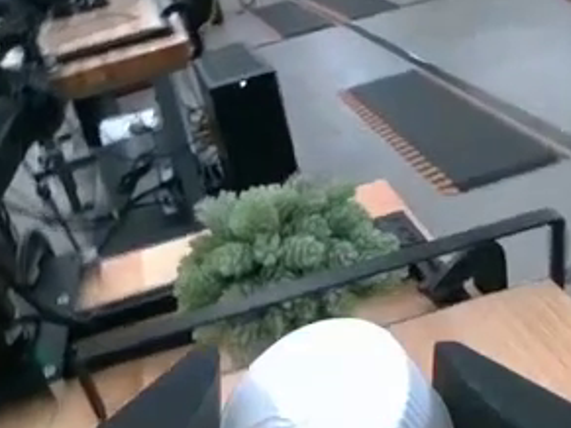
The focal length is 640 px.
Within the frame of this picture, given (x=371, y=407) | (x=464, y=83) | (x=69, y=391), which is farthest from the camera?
(x=464, y=83)

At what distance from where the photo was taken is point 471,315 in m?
0.264

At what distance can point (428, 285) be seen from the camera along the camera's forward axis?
0.485 metres

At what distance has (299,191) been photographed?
42.8cm

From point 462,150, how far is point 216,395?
7.394 ft

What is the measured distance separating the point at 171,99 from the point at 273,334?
1.675m

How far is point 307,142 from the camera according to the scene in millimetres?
2602

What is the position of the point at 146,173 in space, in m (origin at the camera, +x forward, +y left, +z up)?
(2.145, 0.465, 0.131)

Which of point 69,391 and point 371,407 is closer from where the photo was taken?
point 371,407

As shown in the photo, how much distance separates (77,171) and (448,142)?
51.54 inches

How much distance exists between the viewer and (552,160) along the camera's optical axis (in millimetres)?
2081

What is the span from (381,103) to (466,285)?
7.918 feet

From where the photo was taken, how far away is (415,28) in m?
3.676

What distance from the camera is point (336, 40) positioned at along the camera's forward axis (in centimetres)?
384.1

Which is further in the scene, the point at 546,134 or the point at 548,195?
the point at 546,134

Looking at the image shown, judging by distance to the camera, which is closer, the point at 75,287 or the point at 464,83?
the point at 75,287

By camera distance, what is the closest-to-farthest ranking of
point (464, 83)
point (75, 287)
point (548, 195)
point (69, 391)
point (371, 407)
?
point (371, 407), point (69, 391), point (75, 287), point (548, 195), point (464, 83)

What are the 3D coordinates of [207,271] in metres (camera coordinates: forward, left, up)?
(0.408, 0.050, -0.037)

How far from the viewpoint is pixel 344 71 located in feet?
10.952

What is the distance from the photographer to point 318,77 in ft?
10.919

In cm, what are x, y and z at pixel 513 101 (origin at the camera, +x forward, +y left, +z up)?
(256.9, -89.7, 44.0)

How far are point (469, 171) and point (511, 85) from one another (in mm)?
829

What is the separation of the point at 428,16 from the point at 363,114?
1.370 metres
